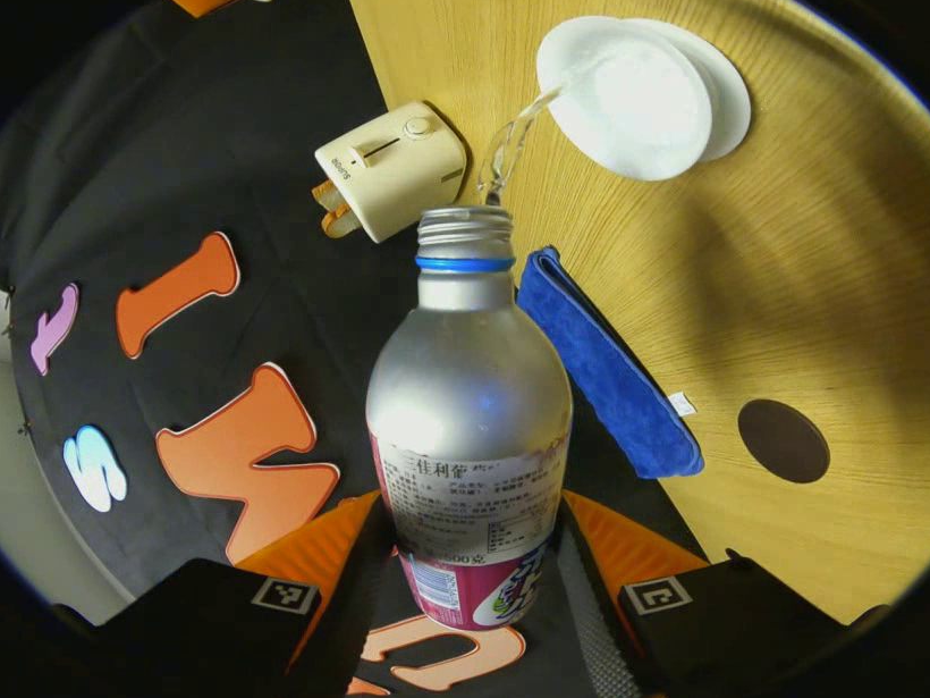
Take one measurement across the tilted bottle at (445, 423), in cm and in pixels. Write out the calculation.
True size ≈ 5.7 cm
Endpoints: (371, 440), (571, 395)
Size in the image = sqrt((571 - 371)^2 + (440 - 395)^2) = 205 px
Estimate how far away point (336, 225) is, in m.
0.43
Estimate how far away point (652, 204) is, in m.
0.20
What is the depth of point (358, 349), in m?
0.49
